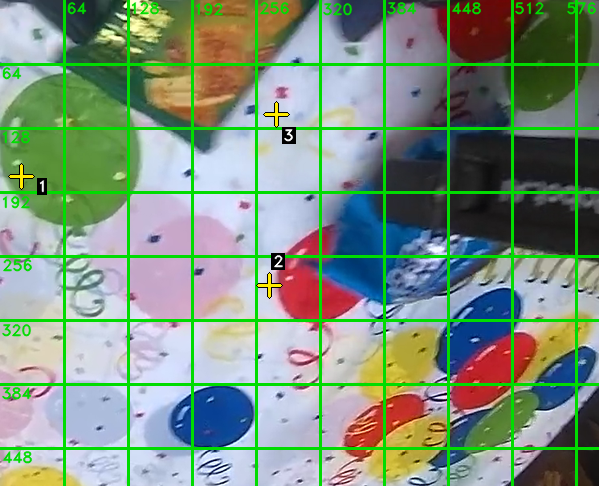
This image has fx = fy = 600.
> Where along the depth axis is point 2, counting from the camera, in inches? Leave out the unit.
8.8
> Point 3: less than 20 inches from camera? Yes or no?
Yes
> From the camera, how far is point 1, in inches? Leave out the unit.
6.9
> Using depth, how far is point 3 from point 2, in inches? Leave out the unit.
2.7
